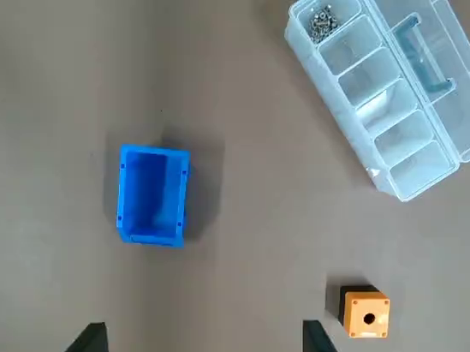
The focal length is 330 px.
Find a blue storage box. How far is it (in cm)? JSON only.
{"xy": [153, 177], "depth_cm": 62.5}
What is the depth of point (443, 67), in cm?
55.4
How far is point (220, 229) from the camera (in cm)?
64.5
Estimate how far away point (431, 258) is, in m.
0.651
